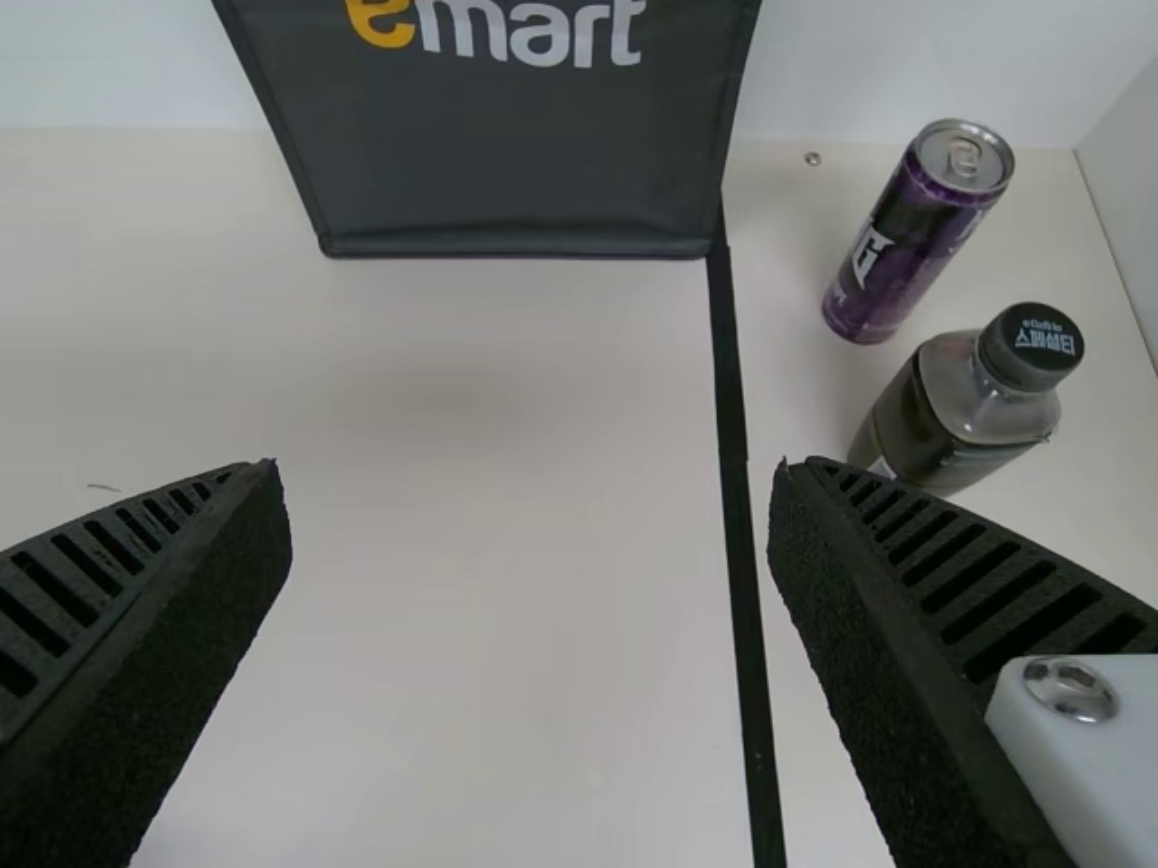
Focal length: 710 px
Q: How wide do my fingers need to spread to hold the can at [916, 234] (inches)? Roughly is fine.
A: Around 2 inches, I'd say.
